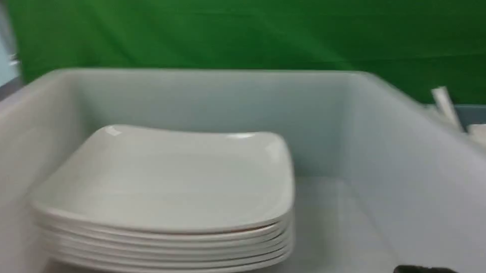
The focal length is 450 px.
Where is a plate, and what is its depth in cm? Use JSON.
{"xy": [146, 179], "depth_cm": 53.0}
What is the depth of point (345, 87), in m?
0.601
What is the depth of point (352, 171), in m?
0.608
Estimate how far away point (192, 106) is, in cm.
60.7
